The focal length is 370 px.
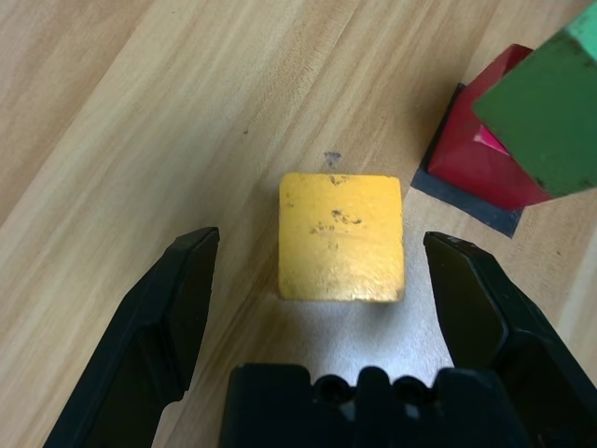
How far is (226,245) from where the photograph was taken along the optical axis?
0.148 metres

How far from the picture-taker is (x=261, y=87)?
158mm

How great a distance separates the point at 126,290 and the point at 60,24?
12.0 centimetres

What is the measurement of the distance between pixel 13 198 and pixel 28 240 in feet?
0.061

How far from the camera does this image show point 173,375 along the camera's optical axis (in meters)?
0.083

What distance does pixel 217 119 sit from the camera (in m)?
0.155

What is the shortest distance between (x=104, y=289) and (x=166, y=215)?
3.7 cm

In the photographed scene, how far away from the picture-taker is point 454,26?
167mm

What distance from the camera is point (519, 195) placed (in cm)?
13.7

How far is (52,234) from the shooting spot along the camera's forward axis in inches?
5.70

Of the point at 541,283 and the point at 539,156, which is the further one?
the point at 541,283

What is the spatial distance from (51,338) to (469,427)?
146 millimetres

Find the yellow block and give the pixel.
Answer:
[342, 236]

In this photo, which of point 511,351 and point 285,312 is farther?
point 285,312

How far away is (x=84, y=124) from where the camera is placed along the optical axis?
0.499 feet

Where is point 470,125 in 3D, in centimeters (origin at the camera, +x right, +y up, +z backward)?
(6.0, 3.6, -12.8)

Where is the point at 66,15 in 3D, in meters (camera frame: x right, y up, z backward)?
(-0.101, 0.093, -0.159)

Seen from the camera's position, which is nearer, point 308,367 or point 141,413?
point 141,413
